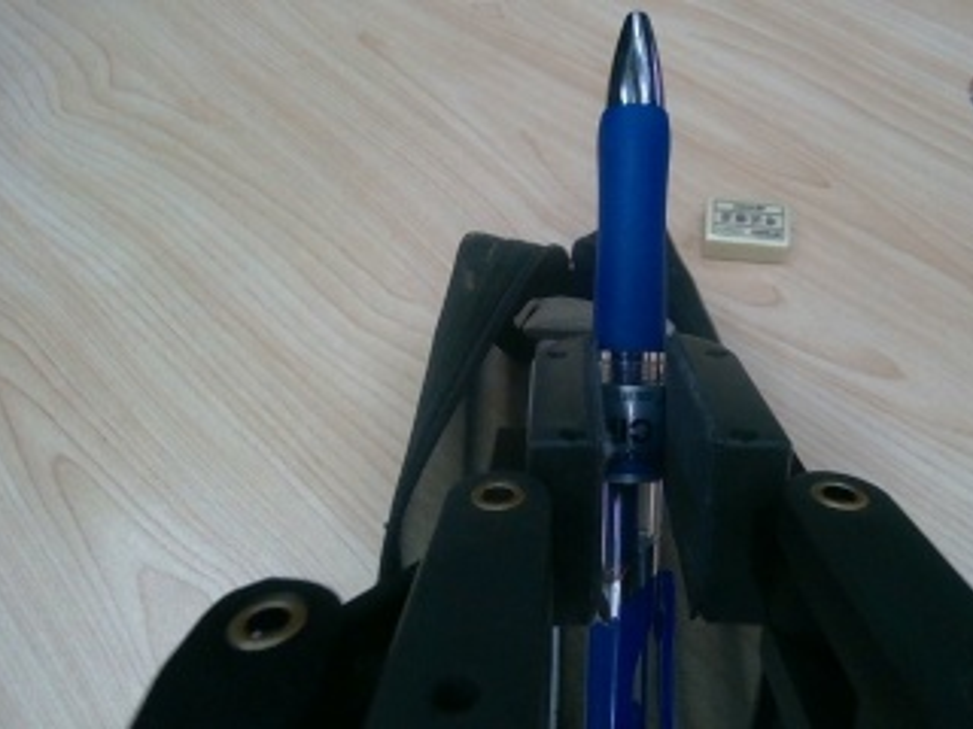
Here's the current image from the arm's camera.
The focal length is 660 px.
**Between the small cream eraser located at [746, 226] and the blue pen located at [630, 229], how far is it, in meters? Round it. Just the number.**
0.16

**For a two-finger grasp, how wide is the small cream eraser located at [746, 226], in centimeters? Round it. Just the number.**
2

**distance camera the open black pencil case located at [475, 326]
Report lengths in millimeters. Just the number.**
174

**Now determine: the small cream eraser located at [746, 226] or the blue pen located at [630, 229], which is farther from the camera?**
small cream eraser

